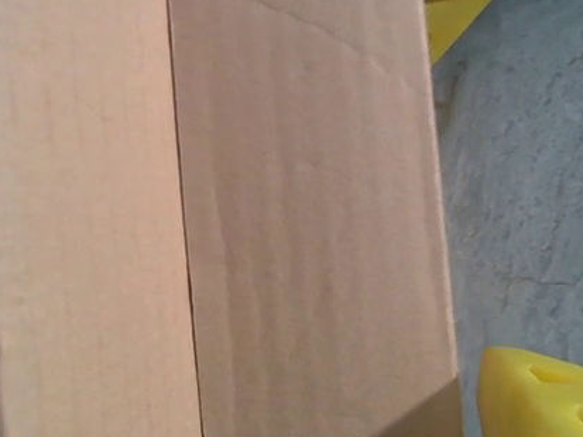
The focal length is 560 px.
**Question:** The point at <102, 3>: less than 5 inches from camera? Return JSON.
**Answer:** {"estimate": true}

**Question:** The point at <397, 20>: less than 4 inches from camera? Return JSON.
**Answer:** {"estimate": true}

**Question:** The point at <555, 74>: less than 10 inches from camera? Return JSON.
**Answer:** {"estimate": true}

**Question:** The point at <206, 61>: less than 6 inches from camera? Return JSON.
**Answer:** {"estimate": true}

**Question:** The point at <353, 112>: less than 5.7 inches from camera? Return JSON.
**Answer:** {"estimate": true}

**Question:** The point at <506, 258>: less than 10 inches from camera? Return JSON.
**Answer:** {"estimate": true}

